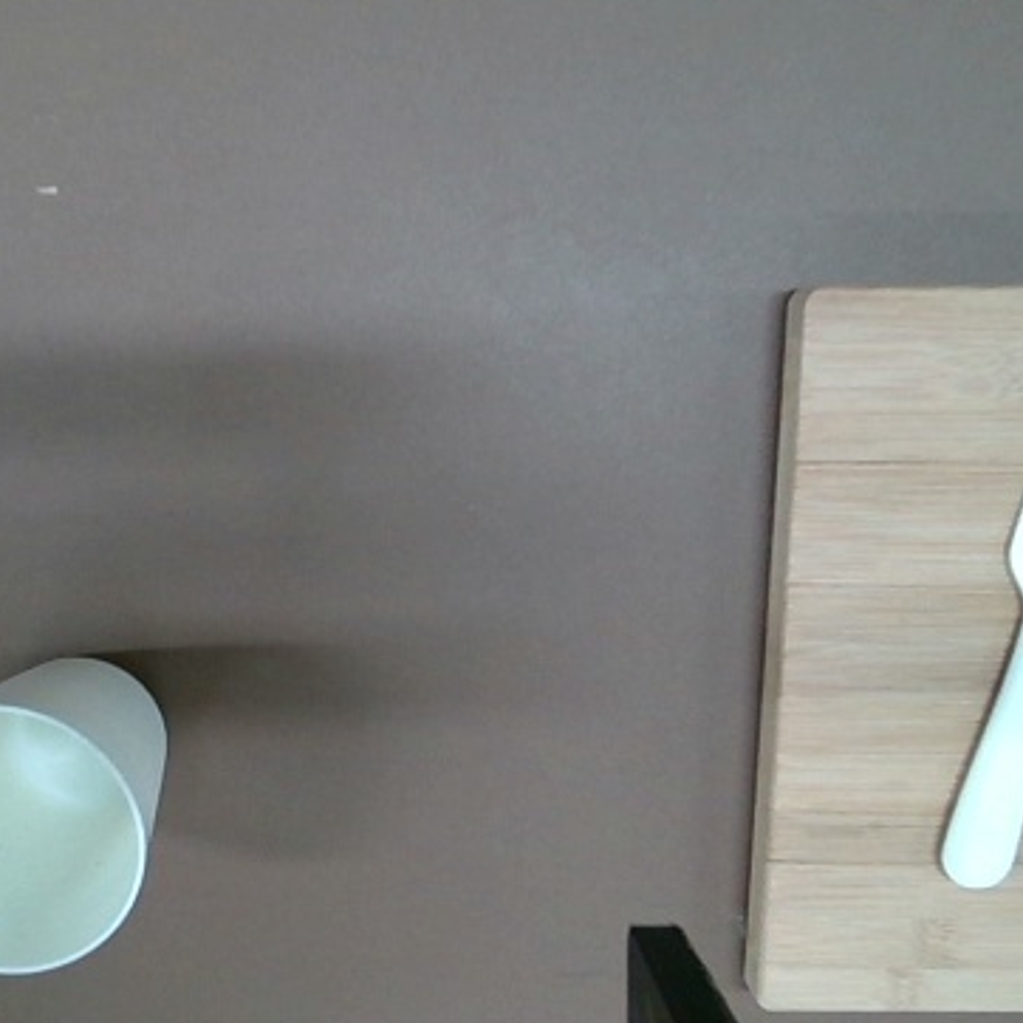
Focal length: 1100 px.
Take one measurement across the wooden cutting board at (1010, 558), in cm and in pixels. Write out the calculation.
Physical size ≈ 23.5 cm
Edges: (1010, 289), (1010, 1007)
Size in pixels = 1007 − 289 = 718 px
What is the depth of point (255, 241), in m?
0.334
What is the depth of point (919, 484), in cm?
33.2
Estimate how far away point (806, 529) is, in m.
0.335
